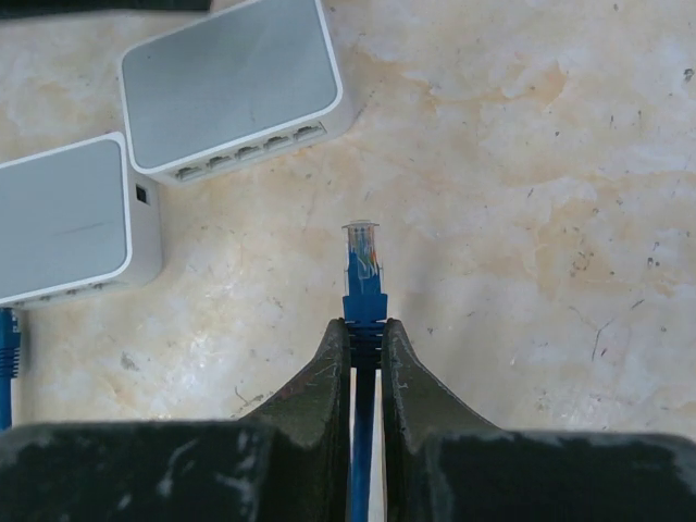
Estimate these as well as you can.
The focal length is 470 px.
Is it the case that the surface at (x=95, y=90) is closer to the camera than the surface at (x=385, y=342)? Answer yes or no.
No
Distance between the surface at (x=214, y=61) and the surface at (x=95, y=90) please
It comes to 3 inches.
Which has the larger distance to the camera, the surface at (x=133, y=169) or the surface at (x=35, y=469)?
The more distant is the surface at (x=133, y=169).
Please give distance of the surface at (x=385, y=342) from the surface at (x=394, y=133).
About 5 inches.
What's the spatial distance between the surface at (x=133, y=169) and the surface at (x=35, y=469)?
It comes to 9 inches.
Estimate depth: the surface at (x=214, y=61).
Close to 9 inches.
